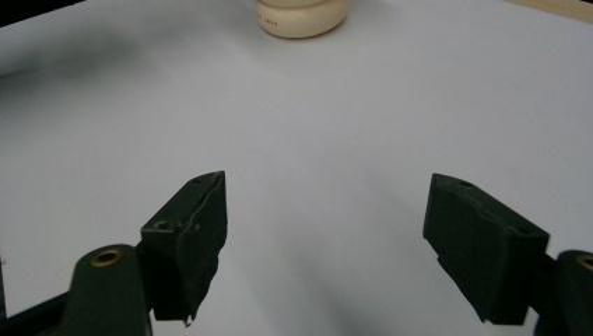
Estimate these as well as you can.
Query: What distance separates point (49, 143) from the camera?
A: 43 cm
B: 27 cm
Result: B
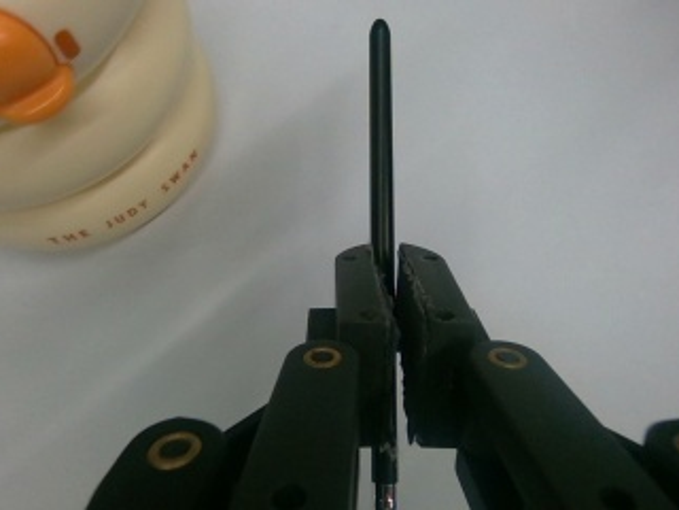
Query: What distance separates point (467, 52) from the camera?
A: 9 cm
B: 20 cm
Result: B
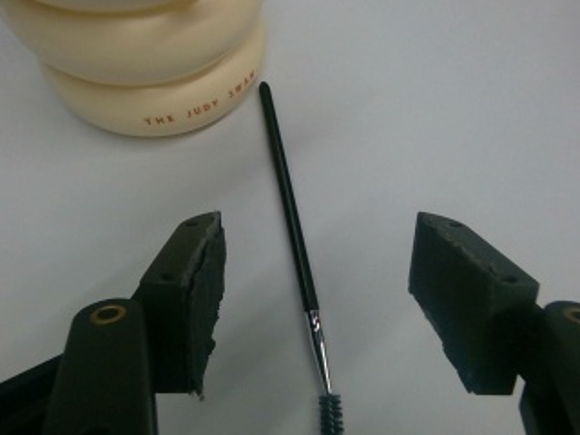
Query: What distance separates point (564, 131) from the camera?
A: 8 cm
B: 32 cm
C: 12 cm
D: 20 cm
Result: D
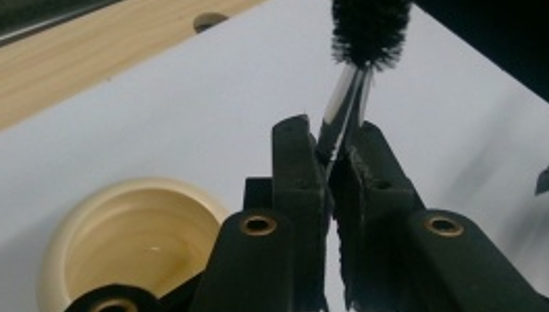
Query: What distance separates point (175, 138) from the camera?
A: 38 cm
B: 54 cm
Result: A
